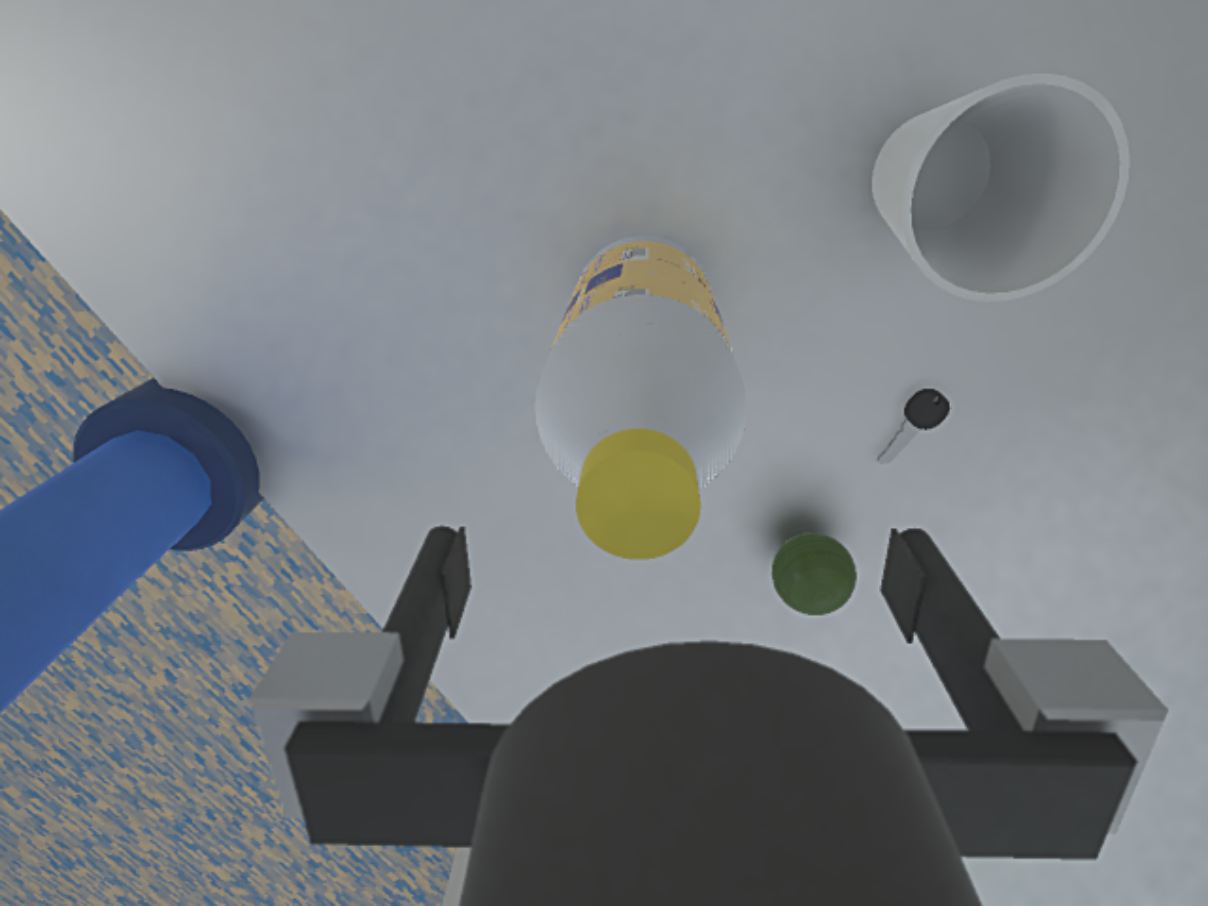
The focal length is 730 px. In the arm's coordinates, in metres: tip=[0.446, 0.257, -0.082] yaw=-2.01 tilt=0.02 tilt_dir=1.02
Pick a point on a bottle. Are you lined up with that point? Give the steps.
Bottle: at (638, 393)
Going straight down, the gripper lands at: (672, 518)
Error right in the image ≈ -0.009 m
Error up in the image ≈ 0.021 m
Image right, in the arm's axes = (cos(yaw), sin(yaw)) = (cos(-2.01), sin(-2.01)) = (-0.425, -0.905)
Image up, in the arm's axes = (-sin(yaw), cos(yaw)) = (0.905, -0.425)
Move = error right × image right + error up × image up = -0.009 × (-0.425, -0.905) + 0.021 × (0.905, -0.425) = (0.023, -0.001) m
New position = tip + move = (0.446, 0.257) + (0.023, -0.001) = (0.469, 0.256) m
Length of the move = √(0.023² + (-0.001)²) = 0.023 m
Lined up (within 0.02 m)? 0.023 ≥ 0.02, so no
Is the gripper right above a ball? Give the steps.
Ball: at (814, 574)
Going straight down, the gripper lands at: (672, 518)
Error right in the image ≈ 0.078 m
Error up in the image ≈ -0.121 m
Image right, in the arm's axes = (cos(yaw), sin(yaw)) = (cos(-2.01), sin(-2.01)) = (-0.425, -0.905)
Image up, in the arm's axes = (-sin(yaw), cos(yaw)) = (0.905, -0.425)
Move = error right × image right + error up × image up = 0.078 × (-0.425, -0.905) + (-0.121) × (0.905, -0.425) = (-0.143, -0.019) m
New position = tip + move = (0.446, 0.257) + (-0.143, -0.019) = (0.303, 0.238) m
Length of the move = √((-0.143)² + (-0.019)²) = 0.144 m
Lined up (within 0.02 m)? 0.144 ≥ 0.02, so no
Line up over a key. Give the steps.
Key: at (916, 419)
Going straight down, the gripper lands at: (672, 518)
Error right in the image ≈ 0.128 m
Error up in the image ≈ -0.053 m, ignoring height (the point only appears above the landing spot because of the viewpoint)
Image right, in the arm's axes = (cos(yaw), sin(yaw)) = (cos(-2.01), sin(-2.01)) = (-0.425, -0.905)
Image up, in the arm's axes = (-sin(yaw), cos(yaw)) = (0.905, -0.425)
Move = error right × image right + error up × image up = 0.128 × (-0.425, -0.905) + (-0.053) × (0.905, -0.425) = (-0.102, -0.093) m
New position = tip + move = (0.446, 0.257) + (-0.102, -0.093) = (0.344, 0.164) m
Length of the move = √((-0.102)² + (-0.093)²) = 0.138 m
Lined up to begin with (within 0.02 m)? 0.138 ≥ 0.02, so no
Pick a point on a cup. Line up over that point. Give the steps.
Cup: at (1005, 185)
Going straight down, the gripper lands at: (672, 518)
Error right in the image ≈ 0.141 m
Error up in the image ≈ 0.057 m
Image right, in the arm's axes = (cos(yaw), sin(yaw)) = (cos(-2.01), sin(-2.01)) = (-0.425, -0.905)
Image up, in the arm's axes = (-sin(yaw), cos(yaw)) = (0.905, -0.425)
Move = error right × image right + error up × image up = 0.141 × (-0.425, -0.905) + 0.057 × (0.905, -0.425) = (-0.008, -0.152) m
New position = tip + move = (0.446, 0.257) + (-0.008, -0.152) = (0.438, 0.105) m
Length of the move = √((-0.008)² + (-0.152)²) = 0.152 m
Lined up to begin with (within 0.02 m)? 0.152 ≥ 0.02, so no
